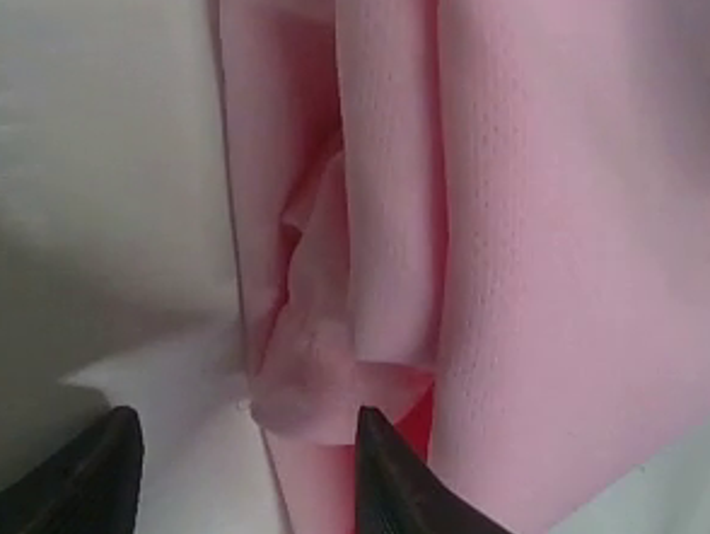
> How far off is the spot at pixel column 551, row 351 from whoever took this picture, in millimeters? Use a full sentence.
Measured from the camera, the spot at pixel column 551, row 351 is 152 millimeters away.
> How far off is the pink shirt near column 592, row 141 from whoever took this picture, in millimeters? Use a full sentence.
Measured from the camera, the pink shirt near column 592, row 141 is 145 millimeters away.
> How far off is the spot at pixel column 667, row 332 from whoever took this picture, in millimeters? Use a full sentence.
Measured from the camera, the spot at pixel column 667, row 332 is 185 millimeters away.
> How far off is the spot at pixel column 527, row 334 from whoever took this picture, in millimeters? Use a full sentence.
Measured from the camera, the spot at pixel column 527, row 334 is 144 millimeters away.
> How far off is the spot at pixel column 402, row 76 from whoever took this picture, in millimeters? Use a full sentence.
Measured from the camera, the spot at pixel column 402, row 76 is 123 millimeters away.
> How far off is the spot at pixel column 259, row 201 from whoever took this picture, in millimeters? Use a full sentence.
Measured from the camera, the spot at pixel column 259, row 201 is 153 millimeters away.
